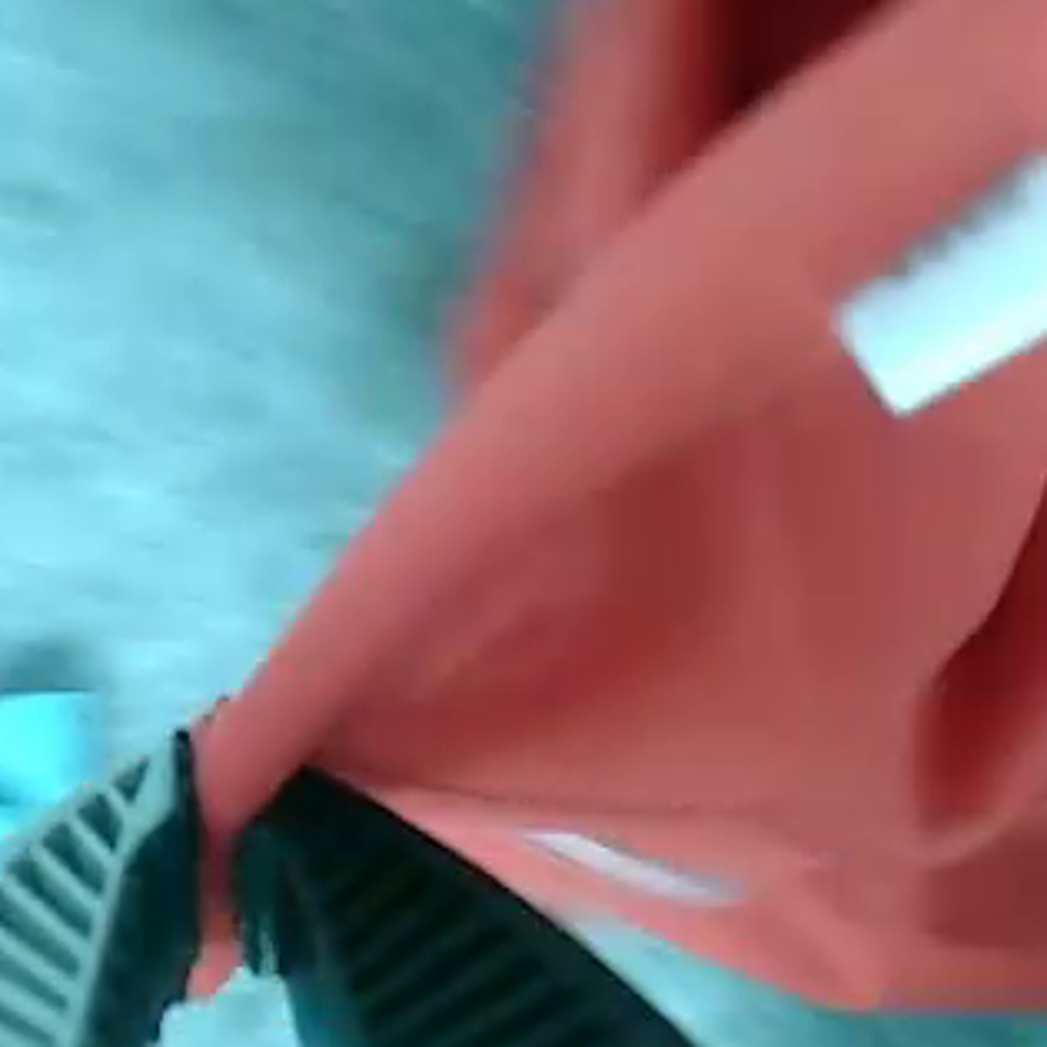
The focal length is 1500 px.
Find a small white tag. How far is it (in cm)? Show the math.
Position in the image: (1042, 250)
Opposite edges: (956, 221), (1030, 344)
Apparent span = sqrt((1030 - 956)**2 + (344 - 221)**2) = 144 px
True span ~ 1.9 cm
Depth = focal length * true span / apparent span = 1500 * 1.9 / 144 = 19.8 cm
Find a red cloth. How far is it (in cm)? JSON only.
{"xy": [842, 659], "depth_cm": 21.6}
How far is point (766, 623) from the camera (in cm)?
21.2
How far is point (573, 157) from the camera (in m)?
0.219
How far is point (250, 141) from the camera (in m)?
0.232
